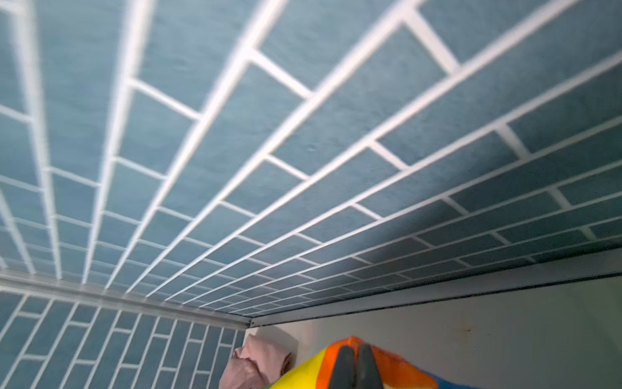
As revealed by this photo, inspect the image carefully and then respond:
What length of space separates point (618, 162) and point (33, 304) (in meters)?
0.921

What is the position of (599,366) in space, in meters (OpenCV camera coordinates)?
(0.239, 0.134, 0.203)

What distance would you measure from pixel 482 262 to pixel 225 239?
0.932 ft

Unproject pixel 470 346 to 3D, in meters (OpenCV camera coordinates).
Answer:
(0.180, 0.161, 0.297)

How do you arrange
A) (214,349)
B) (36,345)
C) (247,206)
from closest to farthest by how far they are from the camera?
1. (247,206)
2. (36,345)
3. (214,349)

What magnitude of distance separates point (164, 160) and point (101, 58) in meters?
0.076

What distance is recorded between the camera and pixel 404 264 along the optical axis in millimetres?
320

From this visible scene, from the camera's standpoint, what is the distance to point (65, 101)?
180mm

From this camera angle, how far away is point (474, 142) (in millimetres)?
151

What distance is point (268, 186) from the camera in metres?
0.225

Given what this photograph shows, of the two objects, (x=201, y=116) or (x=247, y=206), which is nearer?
(x=201, y=116)

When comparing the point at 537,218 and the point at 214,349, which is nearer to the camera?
the point at 537,218

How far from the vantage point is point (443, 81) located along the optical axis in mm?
124

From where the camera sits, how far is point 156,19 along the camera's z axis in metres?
0.128

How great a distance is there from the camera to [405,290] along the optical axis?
1.295 feet

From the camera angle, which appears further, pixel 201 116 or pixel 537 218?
pixel 537 218

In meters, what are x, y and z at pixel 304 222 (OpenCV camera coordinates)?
(-0.004, 0.025, 0.268)

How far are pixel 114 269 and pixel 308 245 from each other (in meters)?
0.343

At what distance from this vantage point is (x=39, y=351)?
25.15 inches

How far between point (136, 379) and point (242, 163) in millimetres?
725

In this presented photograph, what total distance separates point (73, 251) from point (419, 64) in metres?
0.497

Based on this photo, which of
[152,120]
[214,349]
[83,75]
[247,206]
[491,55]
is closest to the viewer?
[491,55]

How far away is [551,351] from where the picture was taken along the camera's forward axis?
0.766ft
